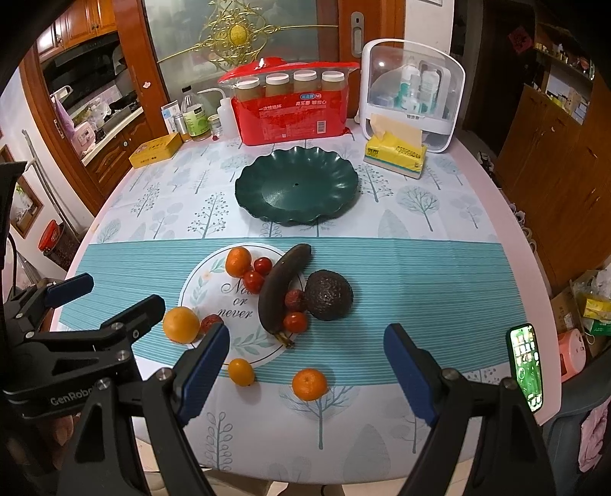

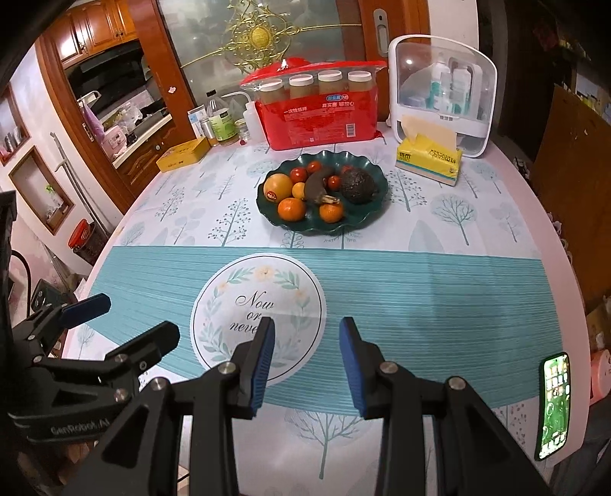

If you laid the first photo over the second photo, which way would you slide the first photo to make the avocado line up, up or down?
up
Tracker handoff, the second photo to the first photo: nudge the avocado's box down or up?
down
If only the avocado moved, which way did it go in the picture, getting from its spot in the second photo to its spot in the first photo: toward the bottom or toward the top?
toward the bottom
